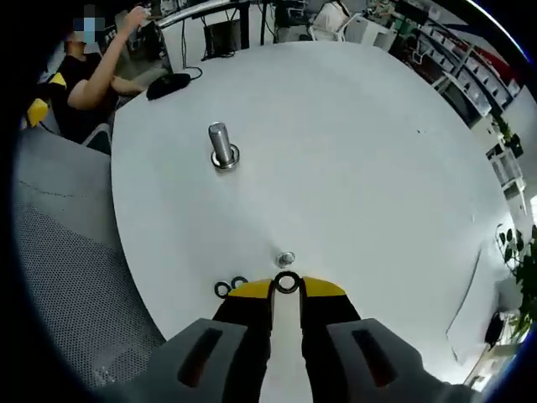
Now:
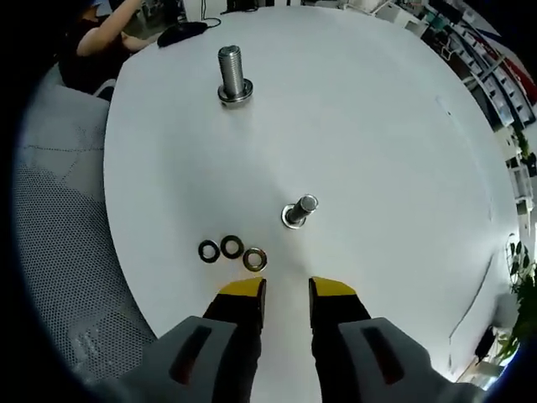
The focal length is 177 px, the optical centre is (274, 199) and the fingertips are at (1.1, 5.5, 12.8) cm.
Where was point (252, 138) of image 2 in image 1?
[245, 198]
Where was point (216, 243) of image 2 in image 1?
[228, 283]
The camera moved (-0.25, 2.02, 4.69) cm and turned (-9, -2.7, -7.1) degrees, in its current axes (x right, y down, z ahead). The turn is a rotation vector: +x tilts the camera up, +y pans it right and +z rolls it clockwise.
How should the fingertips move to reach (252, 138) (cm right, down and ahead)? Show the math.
Same point in image 1: (245, 198)
Lens distortion: too large to triangulate
Depth by eye ≈ 16.2 cm
Right of the camera ≈ -2.1 cm
Down from the camera ≈ -6.0 cm
Offset = (right, down, depth) − fingertips = (-2.1, -6.0, 16.2) − (1.1, 5.5, 12.8) = (-3.2, -11.5, 3.4) cm
If I closed now, would that point be between the fingertips? no
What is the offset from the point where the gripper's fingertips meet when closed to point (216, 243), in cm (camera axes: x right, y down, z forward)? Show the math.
Same point in image 1: (228, 283)
Lens distortion: too large to triangulate
Depth by eye ≈ 14.1 cm
Right of the camera ≈ -4.9 cm
Down from the camera ≈ 3.7 cm
Offset = (right, down, depth) − fingertips = (-4.9, 3.7, 14.1) − (1.1, 5.5, 12.8) = (-6.0, -1.8, 1.3) cm
If I closed now, would that point be between the fingertips? no
